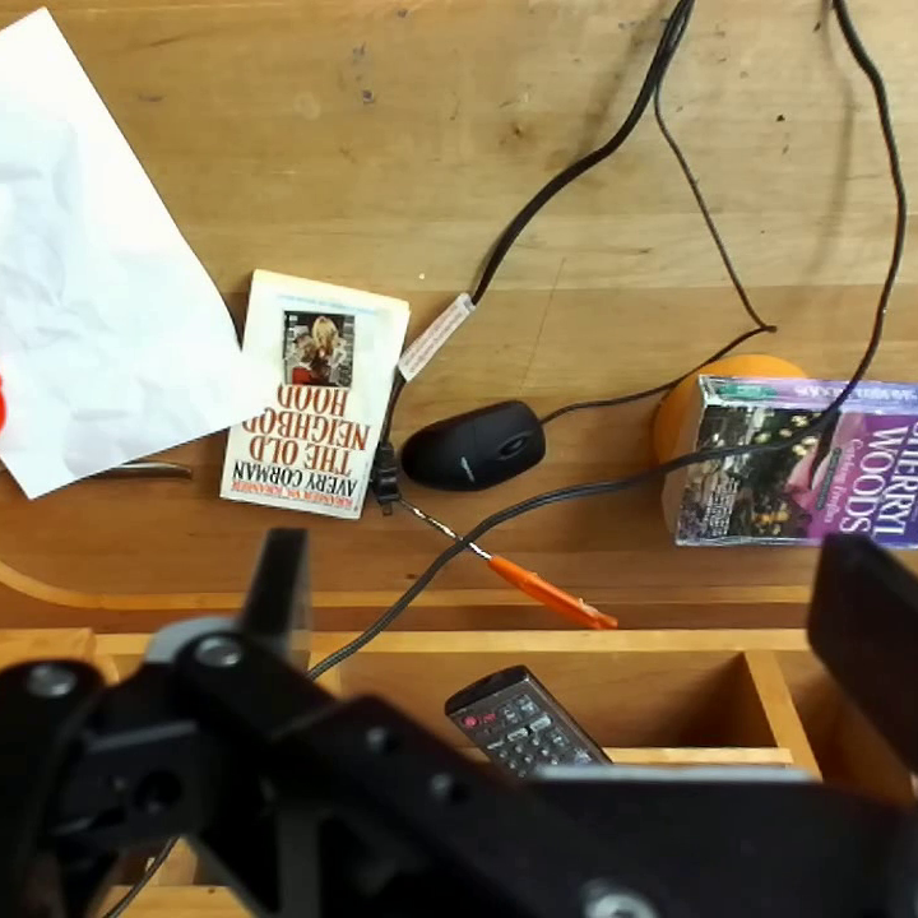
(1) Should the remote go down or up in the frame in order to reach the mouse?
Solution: up
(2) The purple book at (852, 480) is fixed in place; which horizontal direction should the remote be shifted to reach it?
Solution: right
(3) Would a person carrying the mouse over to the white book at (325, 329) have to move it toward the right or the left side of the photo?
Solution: left
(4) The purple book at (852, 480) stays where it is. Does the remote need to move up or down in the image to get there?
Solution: up
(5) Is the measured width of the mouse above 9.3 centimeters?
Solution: nope
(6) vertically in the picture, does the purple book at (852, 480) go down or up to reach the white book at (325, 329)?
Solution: up
